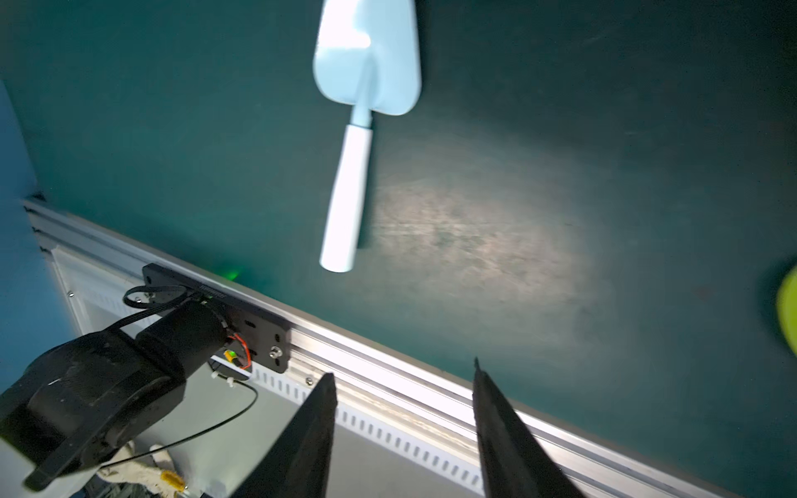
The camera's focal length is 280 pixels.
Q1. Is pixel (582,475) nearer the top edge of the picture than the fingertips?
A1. No.

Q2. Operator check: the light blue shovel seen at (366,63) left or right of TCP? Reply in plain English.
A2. Confirmed: left.

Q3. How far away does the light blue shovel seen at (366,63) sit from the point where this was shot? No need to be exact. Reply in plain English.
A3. 178mm.

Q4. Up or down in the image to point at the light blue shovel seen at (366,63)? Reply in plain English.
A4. That's a move up.

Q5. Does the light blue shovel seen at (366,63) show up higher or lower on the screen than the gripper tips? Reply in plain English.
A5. The light blue shovel seen at (366,63) is higher in the picture.

